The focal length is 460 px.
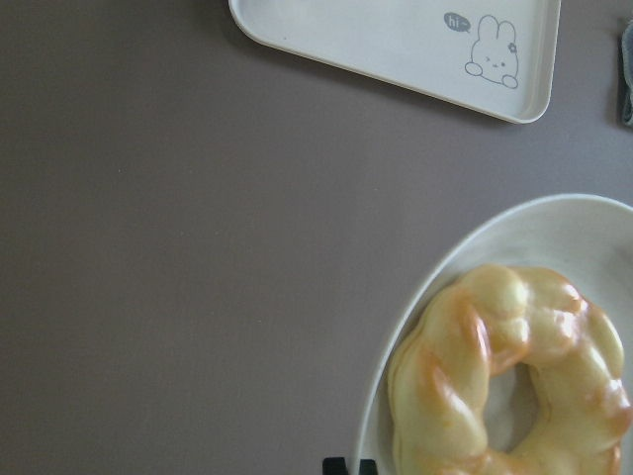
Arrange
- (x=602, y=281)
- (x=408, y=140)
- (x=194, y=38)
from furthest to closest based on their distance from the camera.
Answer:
(x=408, y=140) → (x=194, y=38) → (x=602, y=281)

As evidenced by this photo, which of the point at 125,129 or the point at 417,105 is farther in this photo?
the point at 417,105

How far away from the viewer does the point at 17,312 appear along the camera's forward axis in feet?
1.006

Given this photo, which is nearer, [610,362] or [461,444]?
[461,444]

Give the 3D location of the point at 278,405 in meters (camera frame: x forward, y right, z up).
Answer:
(0.359, -0.030, -0.129)

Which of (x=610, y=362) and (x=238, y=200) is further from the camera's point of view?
(x=238, y=200)

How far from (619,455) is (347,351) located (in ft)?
0.720

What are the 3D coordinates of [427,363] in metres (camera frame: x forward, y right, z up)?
(0.166, 0.040, -0.044)

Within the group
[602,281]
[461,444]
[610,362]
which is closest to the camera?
[461,444]

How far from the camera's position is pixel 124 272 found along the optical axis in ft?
1.077

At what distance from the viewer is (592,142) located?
1.536ft

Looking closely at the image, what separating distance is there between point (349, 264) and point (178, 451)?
7.51 inches

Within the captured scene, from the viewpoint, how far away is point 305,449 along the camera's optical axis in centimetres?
36.4

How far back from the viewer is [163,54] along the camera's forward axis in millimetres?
342

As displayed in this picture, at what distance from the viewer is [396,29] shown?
40.1 cm

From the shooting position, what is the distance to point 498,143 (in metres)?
0.433

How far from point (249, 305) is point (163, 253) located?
7.5cm

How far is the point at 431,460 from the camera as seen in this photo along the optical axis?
0.534 feet

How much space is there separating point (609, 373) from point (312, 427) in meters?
0.237

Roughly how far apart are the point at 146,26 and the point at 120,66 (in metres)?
0.037

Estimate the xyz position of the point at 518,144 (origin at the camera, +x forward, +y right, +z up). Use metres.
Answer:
(0.439, 0.193, 0.091)

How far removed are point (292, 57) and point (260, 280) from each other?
0.181 metres

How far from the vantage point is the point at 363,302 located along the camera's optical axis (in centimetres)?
38.4
